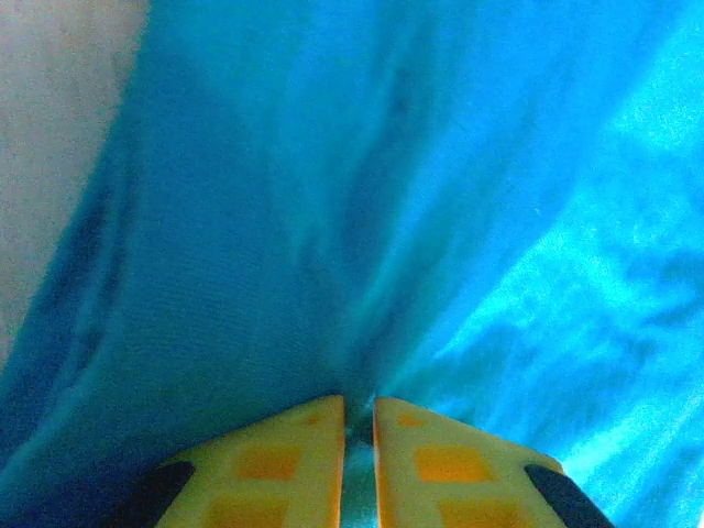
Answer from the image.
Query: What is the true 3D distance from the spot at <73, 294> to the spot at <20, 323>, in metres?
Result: 0.010 m
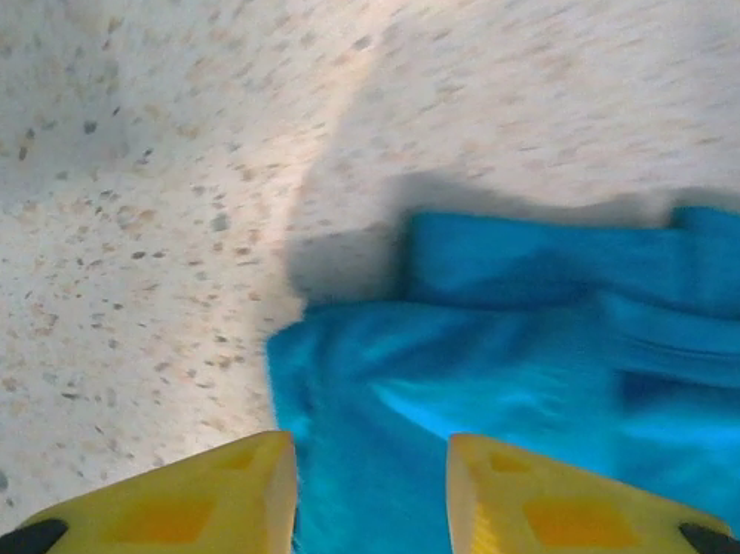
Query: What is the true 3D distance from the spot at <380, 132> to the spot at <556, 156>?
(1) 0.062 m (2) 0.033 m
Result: (1)
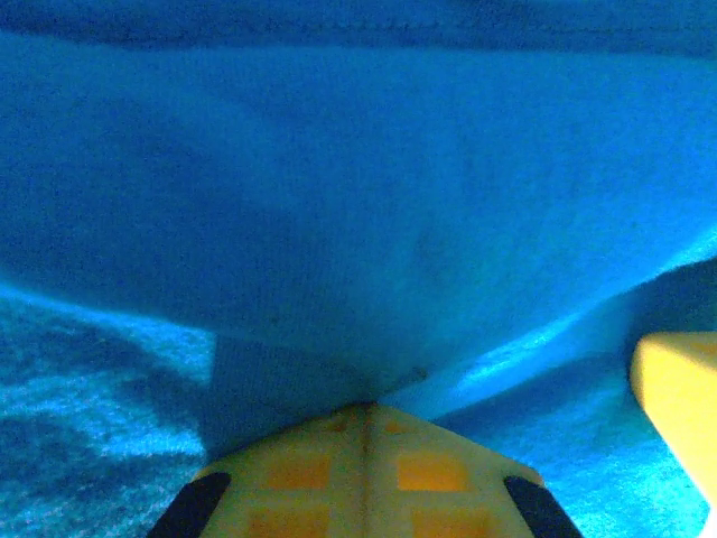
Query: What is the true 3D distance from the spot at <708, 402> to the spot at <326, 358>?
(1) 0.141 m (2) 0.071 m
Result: (2)
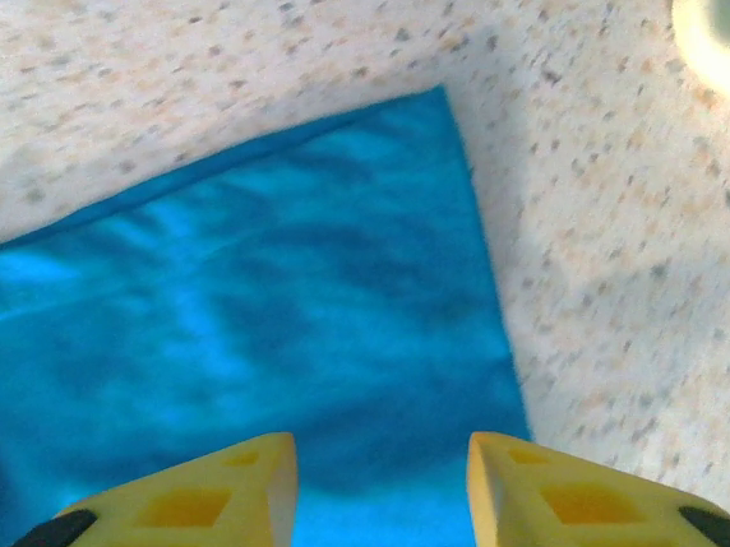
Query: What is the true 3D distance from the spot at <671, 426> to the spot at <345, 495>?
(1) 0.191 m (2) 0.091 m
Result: (2)
